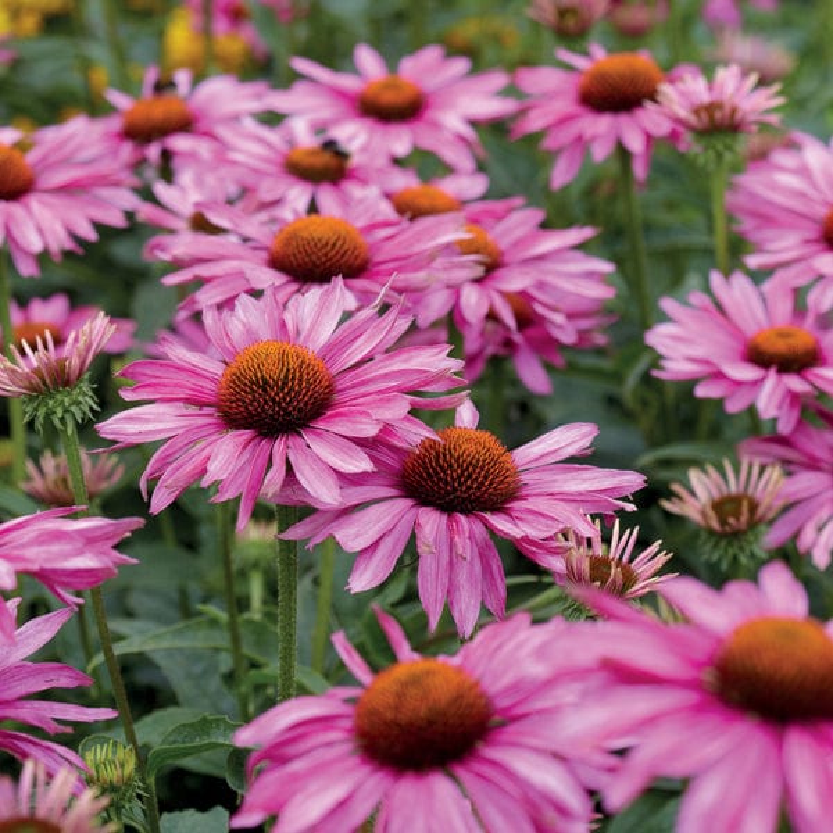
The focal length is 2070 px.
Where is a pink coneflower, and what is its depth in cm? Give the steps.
Location: (276, 397)
Edges: (104, 436), (446, 347)
Span in pixels = √((446 − 104)² + (436 − 347)²) = 353 px
Real span ≈ 10.5 cm
Distance = focal length × real span / span in pixels = 2070 × 10.5 / 353 = 61.6 cm
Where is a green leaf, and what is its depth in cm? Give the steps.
Location: (192, 742)
Edges: (147, 761), (239, 724)
Span in pixels = √((239 − 147)² + (761 − 724)²) = 99 px
Real span ≈ 3.0 cm
Distance = focal length × real span / span in pixels = 2070 × 3.0 / 99 = 62.7 cm
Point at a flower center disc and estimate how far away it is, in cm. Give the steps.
Location: (421, 715)
Edges: (356, 726), (487, 704)
Span in pixels = √((487 − 356)² + (726 − 704)²) = 133 px
Real span ≈ 3.3 cm
Distance = focal length × real span / span in pixels = 2070 × 3.3 / 133 = 51.4 cm
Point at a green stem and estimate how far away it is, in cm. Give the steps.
Location: (231, 603)
Edges: (220, 503), (245, 719)
Span in pixels = √((245 − 220)² + (719 − 503)²) = 217 px
Real span ≈ 7.7 cm
Distance = focal length × real span / span in pixels = 2070 × 7.7 / 217 = 73.5 cm
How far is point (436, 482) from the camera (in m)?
0.62
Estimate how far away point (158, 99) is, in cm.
96.3
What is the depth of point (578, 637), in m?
0.48
